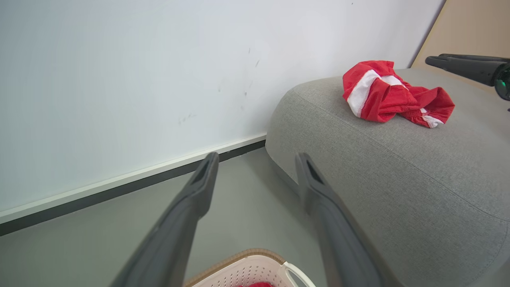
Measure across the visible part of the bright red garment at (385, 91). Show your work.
Actual size ≈ 21.1 cm
Endpoints: (343, 87), (450, 99)
Size in the image = √((450 − 343)² + (99 − 87)²) = 108 px
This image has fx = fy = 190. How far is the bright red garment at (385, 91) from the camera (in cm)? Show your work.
Distance = focal length × actual size ÷ size in the image = 190 × 21.1 ÷ 108 = 37.1 cm
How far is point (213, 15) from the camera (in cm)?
42.4
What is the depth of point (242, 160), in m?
0.733
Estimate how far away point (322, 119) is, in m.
0.447
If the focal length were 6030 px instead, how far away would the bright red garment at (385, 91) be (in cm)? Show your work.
Distance = focal length × actual size ÷ size in the image = 6030 × 21.1 ÷ 108 = 1178.1 cm
